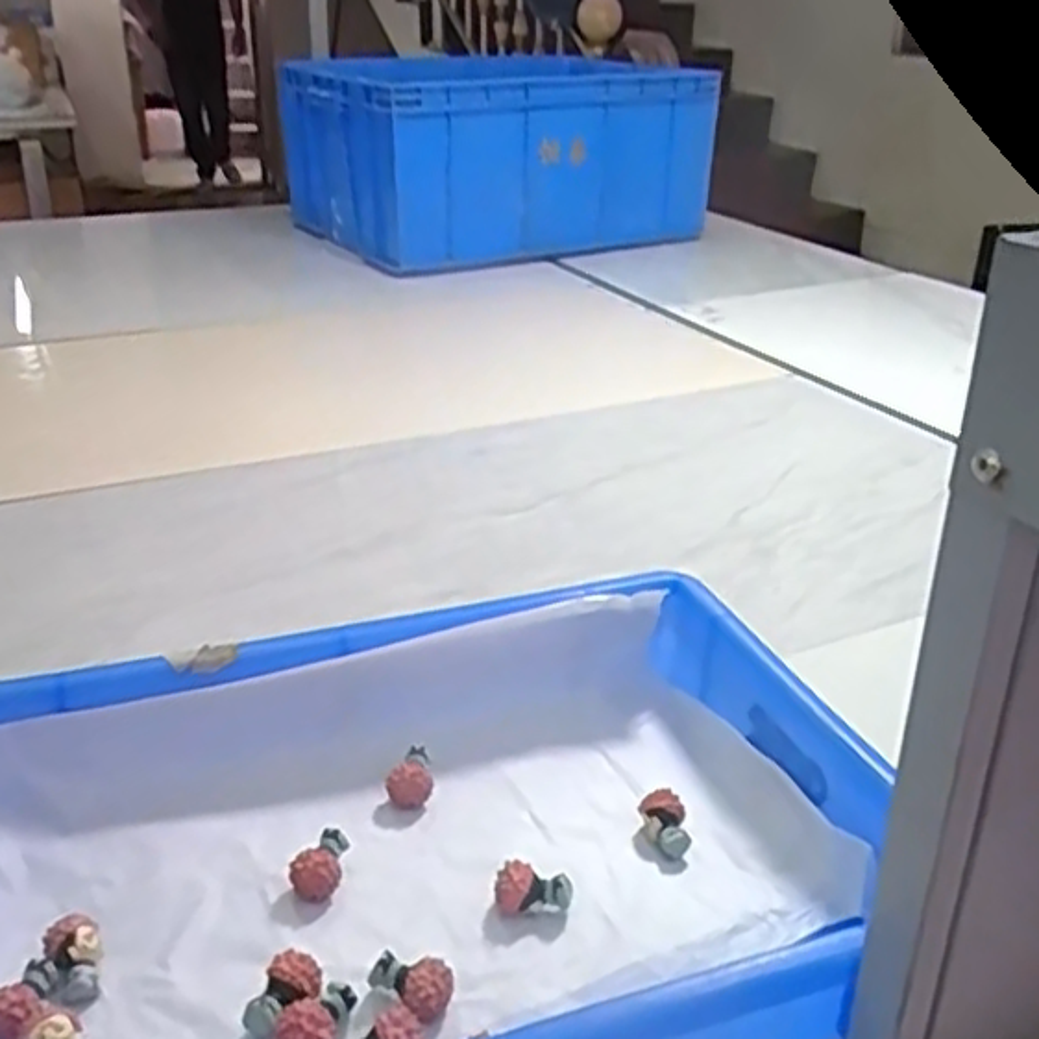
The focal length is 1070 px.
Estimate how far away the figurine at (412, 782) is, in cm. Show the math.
Edge pixels: (412, 745), (412, 811)
True size ≈ 2.9 cm
Size in pixels = 811 − 745 = 66 px
Distance from the camera = focal length × true size / size in pixels = 1070 × 2.9 / 66 = 47.0 cm
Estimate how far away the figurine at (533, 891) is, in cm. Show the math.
Edge pixels: (493, 887), (572, 887)
True size ≈ 3.1 cm
Size in pixels = 572 − 493 = 79 px
Distance from the camera = focal length × true size / size in pixels = 1070 × 3.1 / 79 = 42.0 cm
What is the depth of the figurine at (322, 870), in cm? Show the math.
Edge pixels: (294, 894), (348, 840)
True size ≈ 3.0 cm
Size in pixels = √((348 − 294)² + (894 − 840)²) = 76 px
Distance from the camera = focal length × true size / size in pixels = 1070 × 3.0 / 76 = 42.2 cm
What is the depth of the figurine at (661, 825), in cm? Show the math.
Edge pixels: (655, 789), (678, 861)
True size ≈ 3.2 cm
Size in pixels = √((678 − 655)² + (861 − 789)²) = 76 px
Distance from the camera = focal length × true size / size in pixels = 1070 × 3.2 / 76 = 45.1 cm
